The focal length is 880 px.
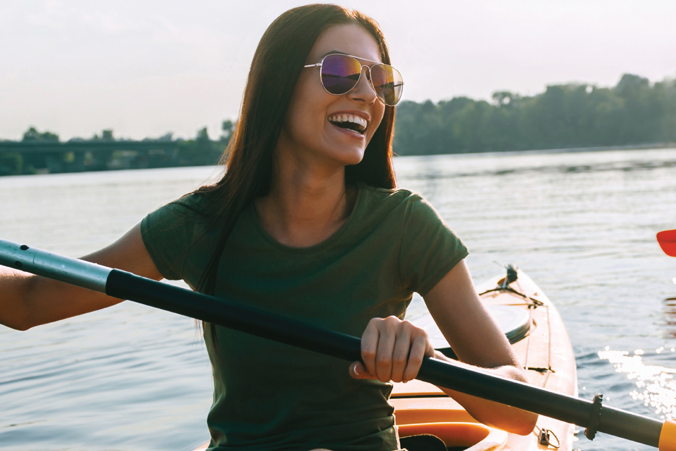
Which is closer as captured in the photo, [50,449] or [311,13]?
[311,13]

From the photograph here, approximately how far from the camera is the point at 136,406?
6.24m

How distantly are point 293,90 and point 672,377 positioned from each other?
14.1 feet

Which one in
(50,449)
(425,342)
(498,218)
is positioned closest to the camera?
(425,342)

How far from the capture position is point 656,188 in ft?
78.7

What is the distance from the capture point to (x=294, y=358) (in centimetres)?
242

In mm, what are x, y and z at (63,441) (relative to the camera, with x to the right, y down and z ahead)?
(-1657, 1323, 5511)

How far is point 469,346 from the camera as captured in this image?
8.41 feet

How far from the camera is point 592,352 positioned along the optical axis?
665cm

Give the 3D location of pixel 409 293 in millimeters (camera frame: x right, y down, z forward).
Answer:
(215, 205, 2605)

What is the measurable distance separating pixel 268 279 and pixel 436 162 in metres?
70.6

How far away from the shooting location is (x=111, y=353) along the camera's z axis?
26.0ft

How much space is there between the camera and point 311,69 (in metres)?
2.47

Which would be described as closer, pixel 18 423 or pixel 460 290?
pixel 460 290

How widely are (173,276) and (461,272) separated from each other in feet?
2.99

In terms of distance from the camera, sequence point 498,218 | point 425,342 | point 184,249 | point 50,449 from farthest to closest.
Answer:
point 498,218
point 50,449
point 184,249
point 425,342

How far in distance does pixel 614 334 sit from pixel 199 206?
5421 millimetres

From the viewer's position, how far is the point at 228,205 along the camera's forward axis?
251cm

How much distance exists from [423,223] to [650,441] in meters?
0.91

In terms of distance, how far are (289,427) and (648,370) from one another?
14.2ft

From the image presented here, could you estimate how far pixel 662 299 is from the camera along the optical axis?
27.8 ft

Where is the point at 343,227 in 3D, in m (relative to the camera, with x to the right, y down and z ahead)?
(0.02, 0.01, 2.47)

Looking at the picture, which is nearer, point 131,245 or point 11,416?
point 131,245
